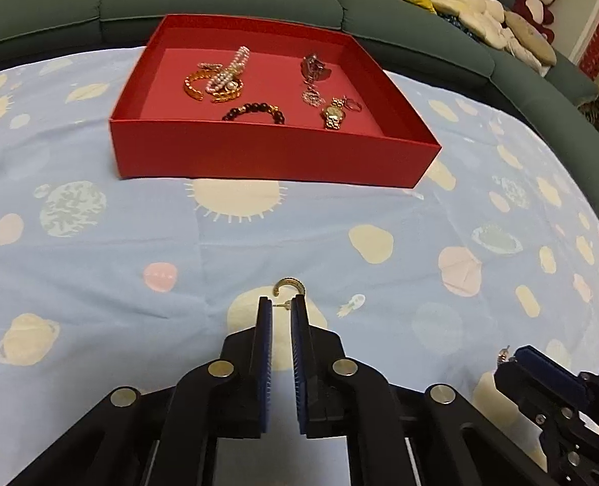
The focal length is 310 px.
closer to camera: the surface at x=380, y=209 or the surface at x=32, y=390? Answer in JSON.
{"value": "surface at x=32, y=390"}
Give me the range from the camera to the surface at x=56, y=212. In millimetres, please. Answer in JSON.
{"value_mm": 165}
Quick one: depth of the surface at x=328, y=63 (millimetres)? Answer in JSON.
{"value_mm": 375}
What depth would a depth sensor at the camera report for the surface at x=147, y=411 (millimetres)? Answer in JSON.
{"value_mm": 68}
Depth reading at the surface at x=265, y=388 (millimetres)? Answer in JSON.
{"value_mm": 82}
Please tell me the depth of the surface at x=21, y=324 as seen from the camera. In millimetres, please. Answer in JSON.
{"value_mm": 120}
